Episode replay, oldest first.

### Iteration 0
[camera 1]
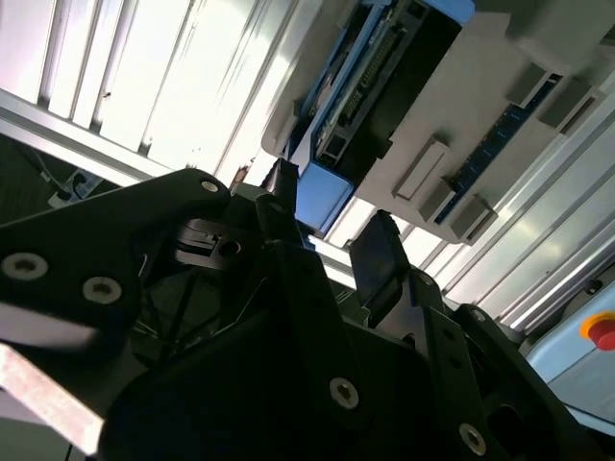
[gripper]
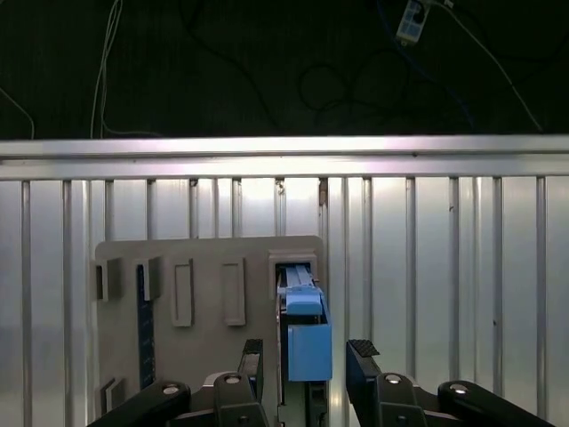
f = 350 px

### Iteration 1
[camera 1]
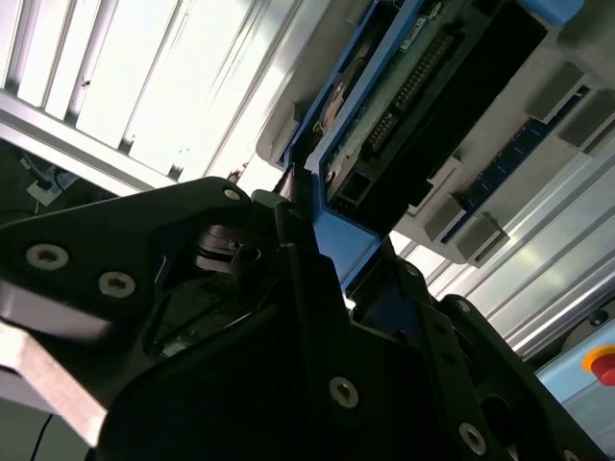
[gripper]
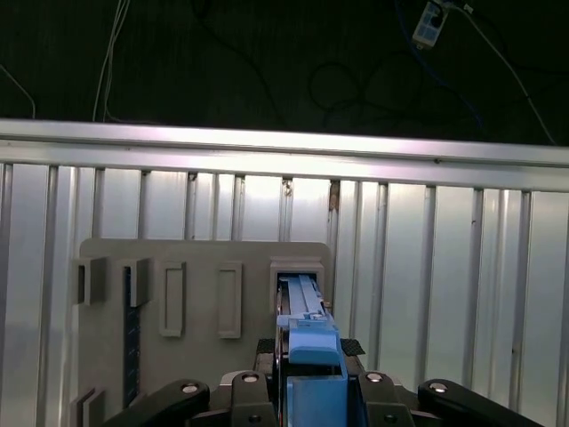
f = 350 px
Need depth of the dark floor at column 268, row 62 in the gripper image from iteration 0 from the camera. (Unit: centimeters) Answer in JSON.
{"result_cm": 115.8}
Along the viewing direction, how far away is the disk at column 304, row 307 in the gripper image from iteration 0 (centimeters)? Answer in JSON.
{"result_cm": 16.0}
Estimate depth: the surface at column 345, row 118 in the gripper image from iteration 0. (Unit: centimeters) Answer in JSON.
{"result_cm": 115.6}
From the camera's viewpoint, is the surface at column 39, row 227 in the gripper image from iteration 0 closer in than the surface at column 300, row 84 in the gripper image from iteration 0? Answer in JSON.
{"result": true}
